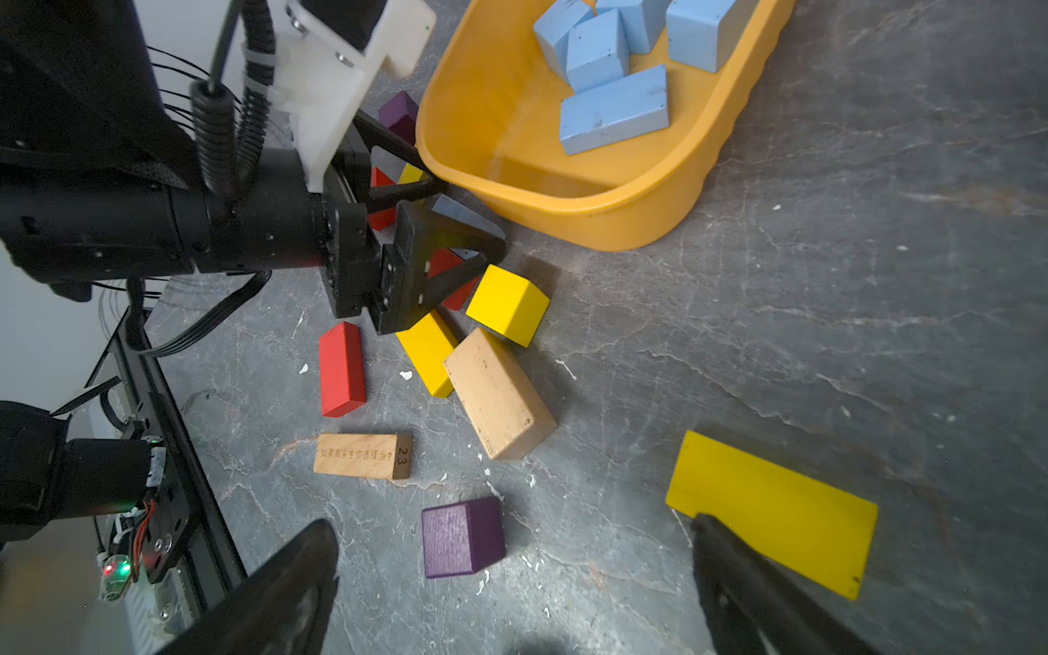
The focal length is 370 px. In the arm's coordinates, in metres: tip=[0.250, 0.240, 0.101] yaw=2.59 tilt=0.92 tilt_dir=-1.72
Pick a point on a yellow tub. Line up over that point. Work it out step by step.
Yellow tub: at (613, 196)
Spot straight below the gripper: (604, 506)
Error right in the image ≈ 0.029 m
Error up in the image ≈ 0.105 m
Image right, in the arm's axes = (cos(yaw), sin(yaw)) = (cos(2.59), sin(2.59)) = (-0.852, 0.524)
Image up, in the arm's axes = (-sin(yaw), cos(yaw)) = (-0.524, -0.852)
Move = error right * image right + error up * image up = 0.029 * (-0.852, 0.524) + 0.105 * (-0.524, -0.852) = (-0.080, -0.074) m
New position = tip + move = (0.250, 0.240) + (-0.080, -0.074) = (0.170, 0.166) m
Length of the move = sqrt((-0.080)^2 + (-0.074)^2) = 0.109 m
Lined up to begin with (within 0.02 m)? 0.109 >= 0.02, so no
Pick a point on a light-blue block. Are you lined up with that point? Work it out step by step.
Light-blue block: at (620, 110)
Spot straight below the gripper: (604, 506)
Error right in the image ≈ 0.031 m
Error up in the image ≈ 0.192 m
Image right, in the arm's axes = (cos(yaw), sin(yaw)) = (cos(2.59), sin(2.59)) = (-0.852, 0.524)
Image up, in the arm's axes = (-sin(yaw), cos(yaw)) = (-0.524, -0.852)
Move = error right * image right + error up * image up = 0.031 * (-0.852, 0.524) + 0.192 * (-0.524, -0.852) = (-0.127, -0.147) m
New position = tip + move = (0.250, 0.240) + (-0.127, -0.147) = (0.123, 0.093) m
Length of the move = sqrt((-0.127)^2 + (-0.147)^2) = 0.194 m
Lined up (within 0.02 m)? 0.194 >= 0.02, so no
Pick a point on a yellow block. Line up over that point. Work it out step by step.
Yellow block: at (805, 524)
Spot straight below the gripper: (604, 506)
Error right in the image ≈ 0.074 m
Error up in the image ≈ -0.002 m
Image right, in the arm's axes = (cos(yaw), sin(yaw)) = (cos(2.59), sin(2.59)) = (-0.852, 0.524)
Image up, in the arm's axes = (-sin(yaw), cos(yaw)) = (-0.524, -0.852)
Move = error right * image right + error up * image up = 0.074 * (-0.852, 0.524) + (-0.002) * (-0.524, -0.852) = (-0.062, 0.040) m
New position = tip + move = (0.250, 0.240) + (-0.062, 0.040) = (0.188, 0.280) m
Length of the move = sqrt((-0.062)^2 + 0.040^2) = 0.074 m
Lined up to begin with (within 0.02 m)? 0.074 >= 0.02, so no
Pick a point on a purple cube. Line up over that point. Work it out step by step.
Purple cube: at (464, 544)
Spot straight below the gripper: (604, 506)
Error right in the image ≈ -0.059 m
Error up in the image ≈ -0.015 m
Image right, in the arm's axes = (cos(yaw), sin(yaw)) = (cos(2.59), sin(2.59)) = (-0.852, 0.524)
Image up, in the arm's axes = (-sin(yaw), cos(yaw)) = (-0.524, -0.852)
Move = error right * image right + error up * image up = -0.059 * (-0.852, 0.524) + (-0.015) * (-0.524, -0.852) = (0.058, -0.018) m
New position = tip + move = (0.250, 0.240) + (0.058, -0.018) = (0.308, 0.222) m
Length of the move = sqrt(0.058^2 + (-0.018)^2) = 0.061 m
Lined up to begin with (within 0.02 m)? 0.061 >= 0.02, so no
